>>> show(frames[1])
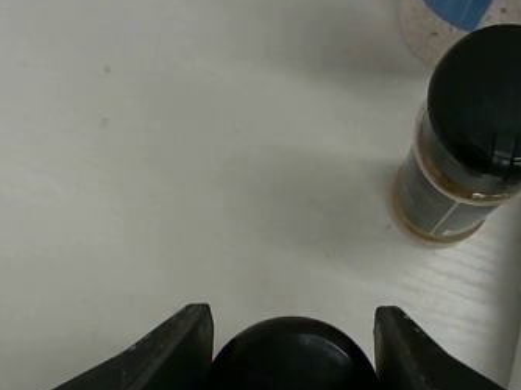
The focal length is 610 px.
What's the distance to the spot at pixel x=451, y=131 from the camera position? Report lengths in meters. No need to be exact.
0.15
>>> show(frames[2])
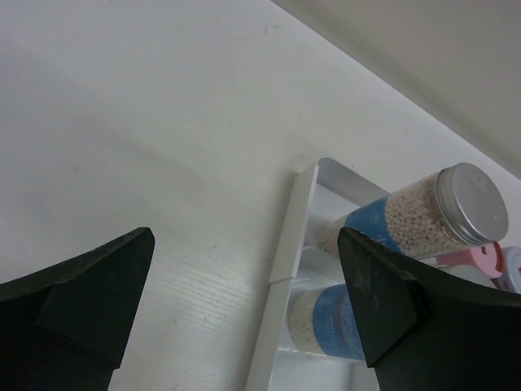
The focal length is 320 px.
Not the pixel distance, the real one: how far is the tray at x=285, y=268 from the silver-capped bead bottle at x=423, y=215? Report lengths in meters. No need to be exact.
0.11
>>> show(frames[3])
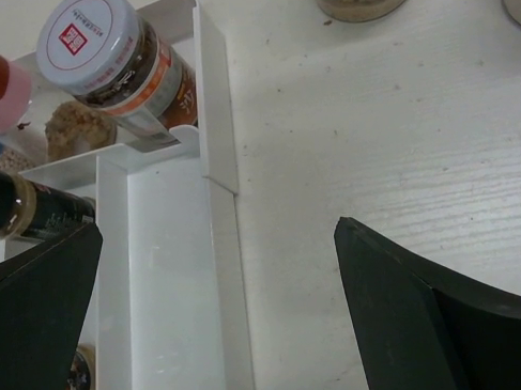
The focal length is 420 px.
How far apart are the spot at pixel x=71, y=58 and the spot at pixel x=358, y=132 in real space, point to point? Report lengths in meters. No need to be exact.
0.17
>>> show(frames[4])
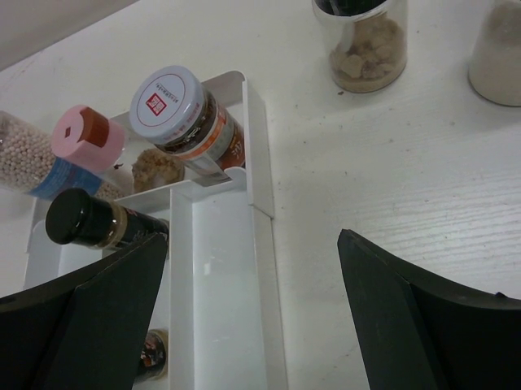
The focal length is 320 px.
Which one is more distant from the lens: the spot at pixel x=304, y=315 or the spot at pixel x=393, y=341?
spot at pixel x=304, y=315
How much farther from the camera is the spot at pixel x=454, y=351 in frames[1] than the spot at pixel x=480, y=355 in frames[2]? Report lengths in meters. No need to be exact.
0.17
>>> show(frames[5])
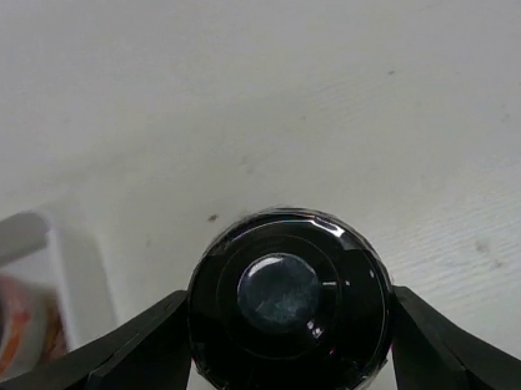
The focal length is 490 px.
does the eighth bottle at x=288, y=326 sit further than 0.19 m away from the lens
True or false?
False.
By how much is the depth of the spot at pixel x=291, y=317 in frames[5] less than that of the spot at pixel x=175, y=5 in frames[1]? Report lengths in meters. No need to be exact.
0.16
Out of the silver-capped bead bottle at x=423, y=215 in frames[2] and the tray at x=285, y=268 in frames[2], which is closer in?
silver-capped bead bottle
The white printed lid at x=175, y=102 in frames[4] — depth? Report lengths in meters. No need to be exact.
0.23
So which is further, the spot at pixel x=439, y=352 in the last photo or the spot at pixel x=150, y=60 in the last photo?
spot at pixel x=150, y=60 in the last photo
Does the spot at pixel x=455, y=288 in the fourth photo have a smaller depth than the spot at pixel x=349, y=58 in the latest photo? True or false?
True.
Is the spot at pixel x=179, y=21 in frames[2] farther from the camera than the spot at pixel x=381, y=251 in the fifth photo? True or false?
True.
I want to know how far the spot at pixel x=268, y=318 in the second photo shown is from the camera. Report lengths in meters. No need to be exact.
0.26
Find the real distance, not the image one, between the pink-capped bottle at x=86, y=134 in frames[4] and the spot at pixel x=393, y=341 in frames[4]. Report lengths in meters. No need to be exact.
0.24
